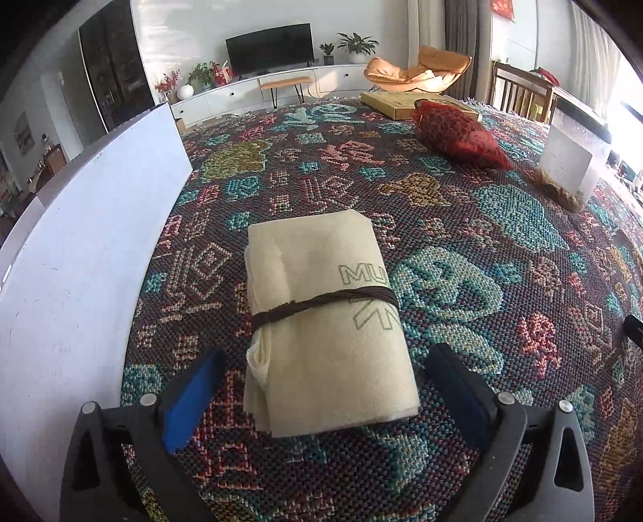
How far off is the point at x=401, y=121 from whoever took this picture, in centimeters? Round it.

approximately 30 centimeters

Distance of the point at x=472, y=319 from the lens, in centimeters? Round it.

approximately 12 centimeters

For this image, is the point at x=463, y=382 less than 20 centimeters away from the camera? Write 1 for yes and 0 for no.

1

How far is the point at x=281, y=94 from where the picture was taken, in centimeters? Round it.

approximately 200 centimeters

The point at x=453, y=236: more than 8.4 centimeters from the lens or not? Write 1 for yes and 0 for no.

1

